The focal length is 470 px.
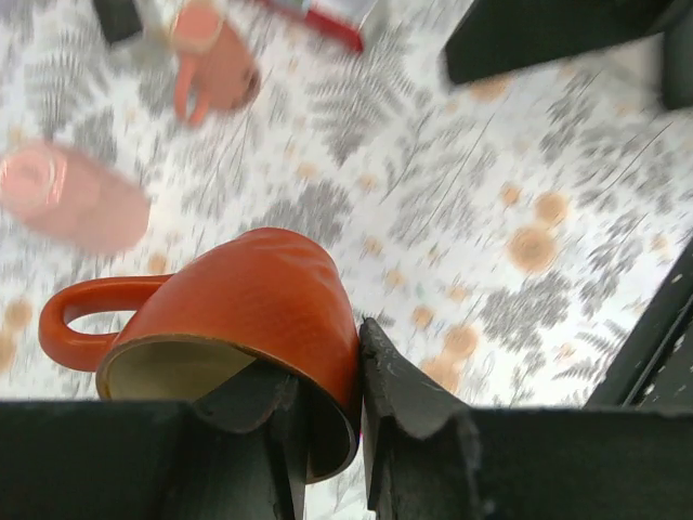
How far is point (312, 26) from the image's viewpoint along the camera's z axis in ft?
1.511

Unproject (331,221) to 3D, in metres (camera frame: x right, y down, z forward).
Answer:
(-0.014, -0.036, 0.436)

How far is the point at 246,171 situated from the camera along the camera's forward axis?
1.473 feet

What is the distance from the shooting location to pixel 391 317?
417mm

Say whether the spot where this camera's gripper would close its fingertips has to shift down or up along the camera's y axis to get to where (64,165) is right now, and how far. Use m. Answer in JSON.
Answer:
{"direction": "up", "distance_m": 0.091}

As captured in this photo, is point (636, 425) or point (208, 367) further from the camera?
point (208, 367)

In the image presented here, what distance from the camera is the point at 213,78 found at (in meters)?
0.408

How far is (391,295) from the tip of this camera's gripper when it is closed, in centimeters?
27.5

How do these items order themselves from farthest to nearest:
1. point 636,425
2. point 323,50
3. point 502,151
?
1. point 323,50
2. point 502,151
3. point 636,425

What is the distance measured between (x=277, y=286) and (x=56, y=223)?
0.319 metres

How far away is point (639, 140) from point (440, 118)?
0.604ft

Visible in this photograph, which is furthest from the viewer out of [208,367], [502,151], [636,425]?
[502,151]

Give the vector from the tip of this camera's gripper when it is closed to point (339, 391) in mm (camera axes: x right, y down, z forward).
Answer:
(2, 8, -48)

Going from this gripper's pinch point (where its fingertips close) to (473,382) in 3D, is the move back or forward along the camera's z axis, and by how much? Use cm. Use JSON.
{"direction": "forward", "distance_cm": 25.4}

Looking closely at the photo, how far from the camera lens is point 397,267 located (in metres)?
0.424

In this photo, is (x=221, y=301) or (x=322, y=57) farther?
(x=322, y=57)

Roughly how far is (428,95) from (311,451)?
1.322 ft

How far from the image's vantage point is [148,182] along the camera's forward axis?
45.3cm

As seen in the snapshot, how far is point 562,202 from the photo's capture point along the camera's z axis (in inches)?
16.76

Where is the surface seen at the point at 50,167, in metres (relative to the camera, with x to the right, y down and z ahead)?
(-0.220, -0.069, 0.342)

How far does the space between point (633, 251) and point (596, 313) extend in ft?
0.218

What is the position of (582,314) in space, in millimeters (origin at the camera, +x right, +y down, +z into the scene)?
(207, 48, 408)

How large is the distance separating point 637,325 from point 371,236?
24.4cm

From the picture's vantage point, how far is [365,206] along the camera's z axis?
1.431 ft

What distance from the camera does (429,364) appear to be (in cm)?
40.8

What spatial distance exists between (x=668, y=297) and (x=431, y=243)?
211 mm

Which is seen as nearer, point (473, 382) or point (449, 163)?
point (473, 382)
